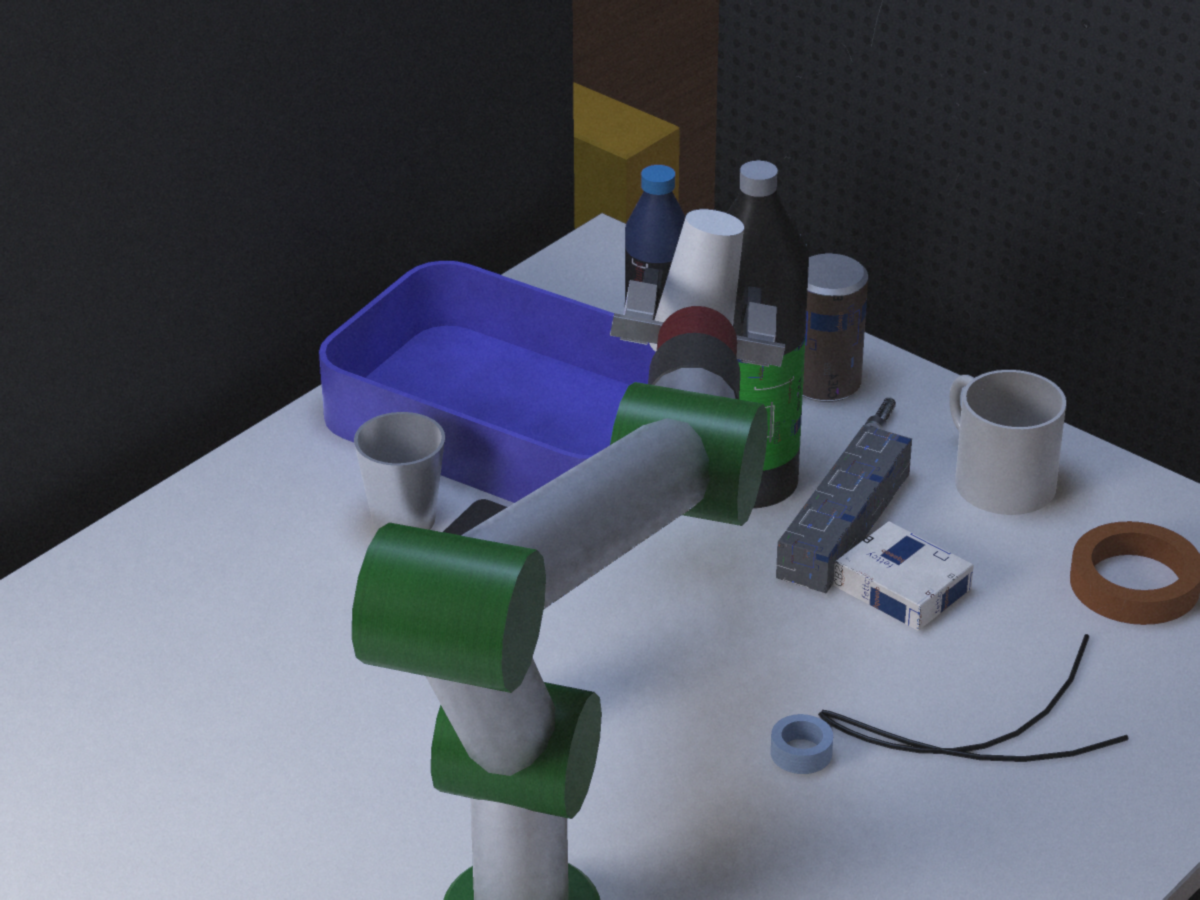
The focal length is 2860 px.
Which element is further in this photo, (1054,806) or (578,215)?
(578,215)

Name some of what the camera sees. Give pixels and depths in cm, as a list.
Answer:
- box (843, 507): 240.0 cm

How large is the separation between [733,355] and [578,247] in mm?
706

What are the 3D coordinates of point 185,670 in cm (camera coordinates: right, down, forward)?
(-33.2, 17.7, 229.5)

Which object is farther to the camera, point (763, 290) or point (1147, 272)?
point (1147, 272)

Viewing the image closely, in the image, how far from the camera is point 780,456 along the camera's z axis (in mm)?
2441

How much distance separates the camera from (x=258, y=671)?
2293 mm

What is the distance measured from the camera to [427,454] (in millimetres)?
2439

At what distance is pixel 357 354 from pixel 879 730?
646 mm

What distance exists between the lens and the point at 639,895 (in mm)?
2091

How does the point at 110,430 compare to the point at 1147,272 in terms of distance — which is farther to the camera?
the point at 1147,272

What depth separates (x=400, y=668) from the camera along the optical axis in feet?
5.65

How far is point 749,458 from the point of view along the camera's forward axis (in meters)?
2.00

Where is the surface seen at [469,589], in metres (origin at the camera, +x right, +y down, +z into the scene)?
(-0.077, 0.082, 1.684)

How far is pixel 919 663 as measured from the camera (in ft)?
7.54

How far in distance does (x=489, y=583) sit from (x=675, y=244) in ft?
3.05

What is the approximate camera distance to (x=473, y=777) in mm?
1913

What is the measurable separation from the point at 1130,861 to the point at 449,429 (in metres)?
0.71
